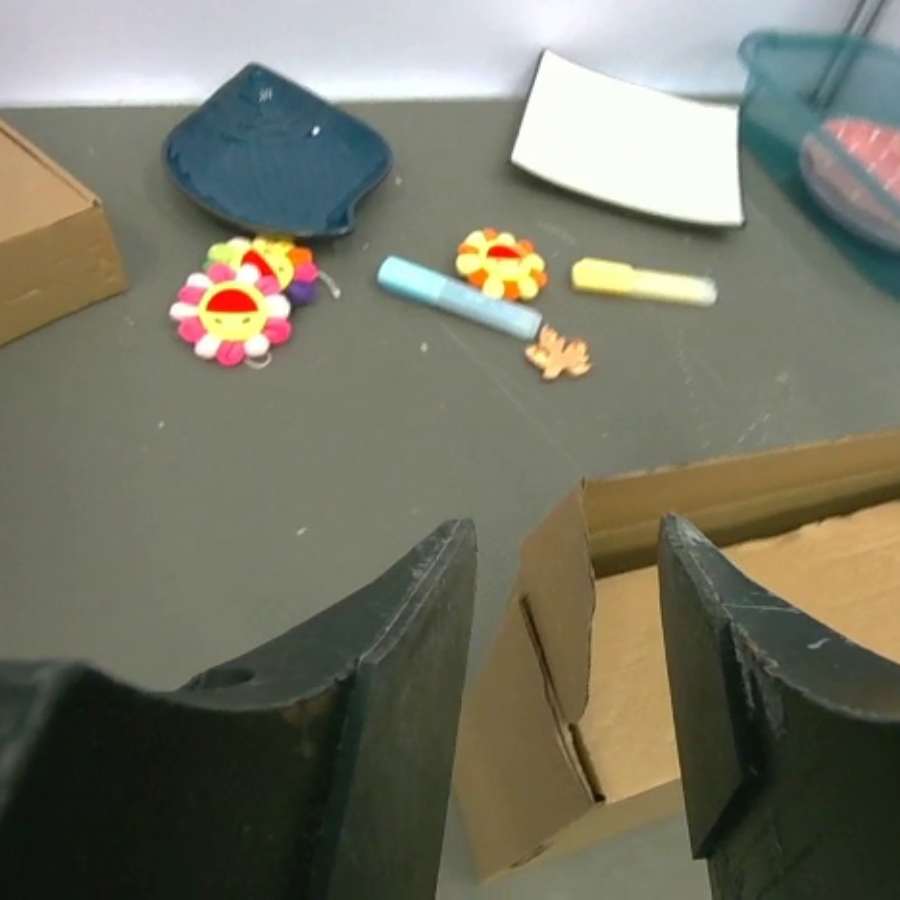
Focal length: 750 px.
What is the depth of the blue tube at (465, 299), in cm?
52.1
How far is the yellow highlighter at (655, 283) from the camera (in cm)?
61.6
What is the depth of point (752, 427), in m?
0.538
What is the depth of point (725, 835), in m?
0.089
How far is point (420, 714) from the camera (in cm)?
9.8
